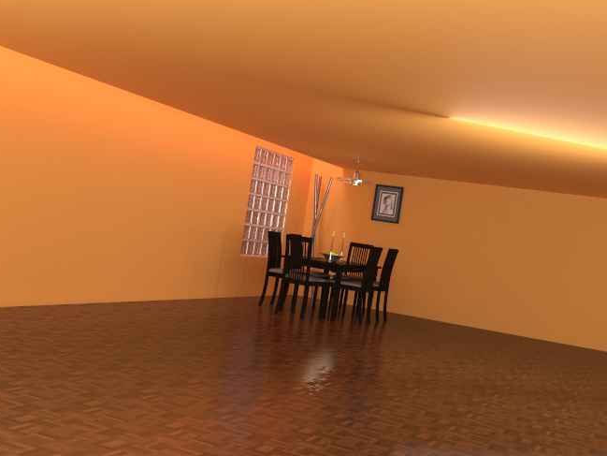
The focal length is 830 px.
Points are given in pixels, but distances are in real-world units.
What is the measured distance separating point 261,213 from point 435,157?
2612 millimetres

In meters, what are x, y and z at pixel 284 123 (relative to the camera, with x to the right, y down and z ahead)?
(-0.15, -0.86, 6.86)

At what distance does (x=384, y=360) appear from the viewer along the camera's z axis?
242 inches

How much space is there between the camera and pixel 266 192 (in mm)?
9747

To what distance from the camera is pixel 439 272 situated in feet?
33.2

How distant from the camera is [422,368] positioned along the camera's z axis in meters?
6.00

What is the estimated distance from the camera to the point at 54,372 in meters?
4.09

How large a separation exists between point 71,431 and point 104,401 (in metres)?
0.54

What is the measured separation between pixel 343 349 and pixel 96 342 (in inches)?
80.3

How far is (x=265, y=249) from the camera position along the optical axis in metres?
9.93

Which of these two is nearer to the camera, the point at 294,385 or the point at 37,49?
the point at 294,385

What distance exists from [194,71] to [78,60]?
2.61ft

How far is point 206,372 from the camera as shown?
15.3ft

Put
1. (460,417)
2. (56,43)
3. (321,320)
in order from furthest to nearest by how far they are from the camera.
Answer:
(321,320) > (56,43) > (460,417)

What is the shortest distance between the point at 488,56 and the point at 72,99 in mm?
3867

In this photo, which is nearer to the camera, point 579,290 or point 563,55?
point 563,55

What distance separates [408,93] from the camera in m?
4.66

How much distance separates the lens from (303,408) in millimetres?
4080

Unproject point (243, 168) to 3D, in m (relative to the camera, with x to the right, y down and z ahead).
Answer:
(-0.66, -0.65, 9.12)

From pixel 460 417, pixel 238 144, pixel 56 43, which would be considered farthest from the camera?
pixel 238 144

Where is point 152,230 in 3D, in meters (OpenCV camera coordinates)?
(-1.39, 0.03, 7.65)

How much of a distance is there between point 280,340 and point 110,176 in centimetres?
202

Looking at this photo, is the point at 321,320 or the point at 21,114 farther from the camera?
the point at 321,320
